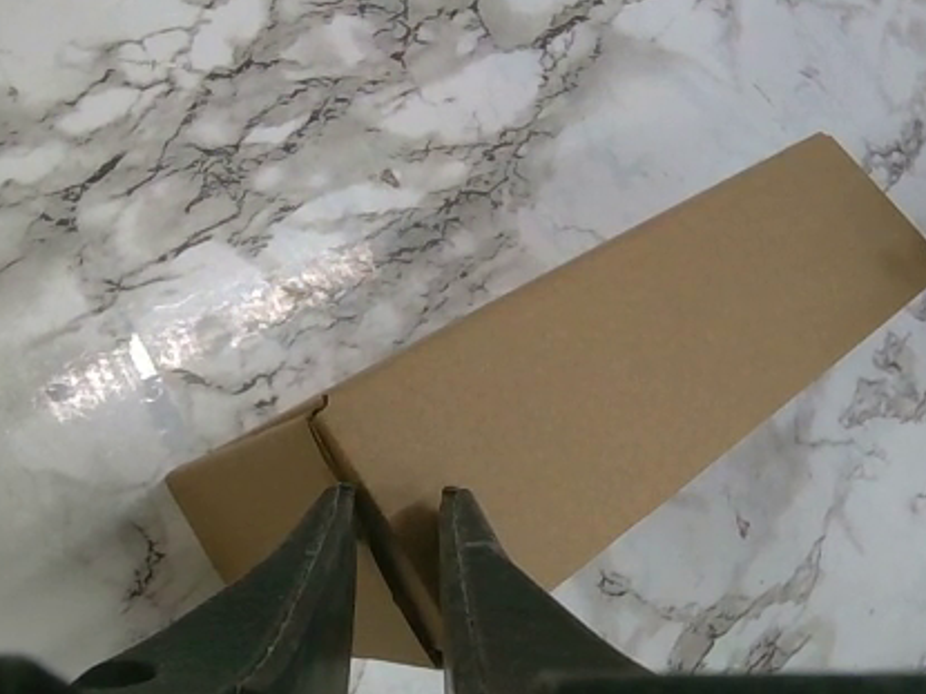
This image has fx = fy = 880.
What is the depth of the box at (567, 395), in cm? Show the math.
Actual span: about 5.1 cm
Opposite edges: (512, 292), (634, 522)
Span in pixels = sqrt((634 - 512)^2 + (522 - 292)^2) = 260 px
Distance = focal length * actual span / span in pixels = 880 * 5.1 / 260 = 17.3 cm
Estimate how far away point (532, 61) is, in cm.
31.3
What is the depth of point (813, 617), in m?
0.341
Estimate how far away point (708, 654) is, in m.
0.309
